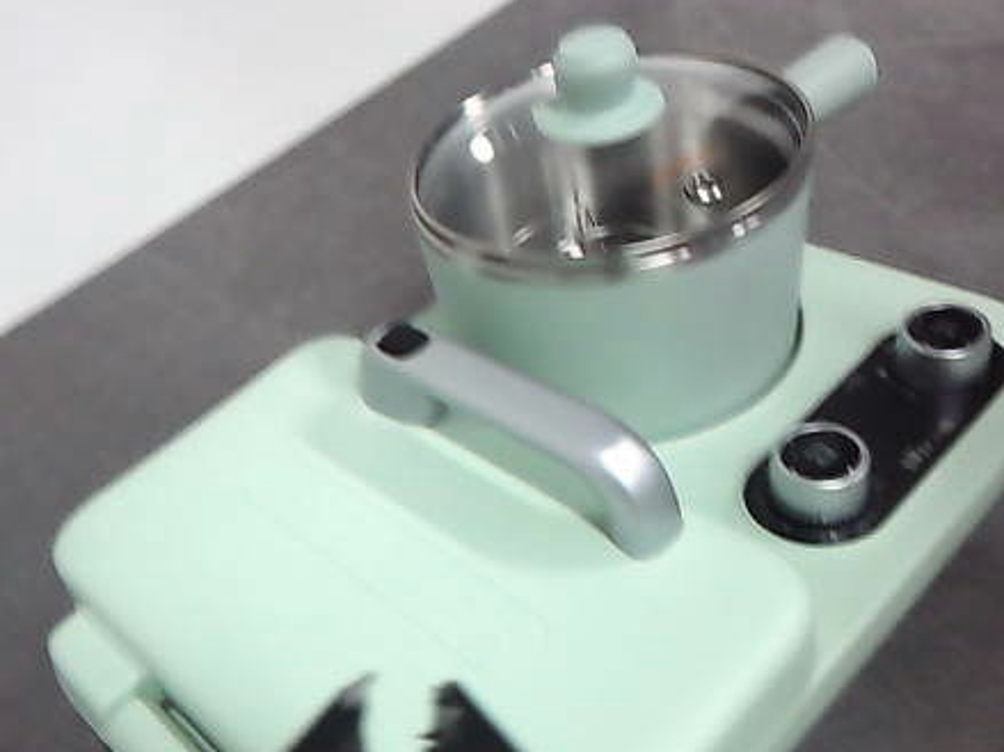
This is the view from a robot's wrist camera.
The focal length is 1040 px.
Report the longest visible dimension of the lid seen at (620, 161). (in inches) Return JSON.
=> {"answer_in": 6.0}
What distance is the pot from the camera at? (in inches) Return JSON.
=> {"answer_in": 14.2}
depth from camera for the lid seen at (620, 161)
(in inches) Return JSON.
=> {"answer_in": 16.0}
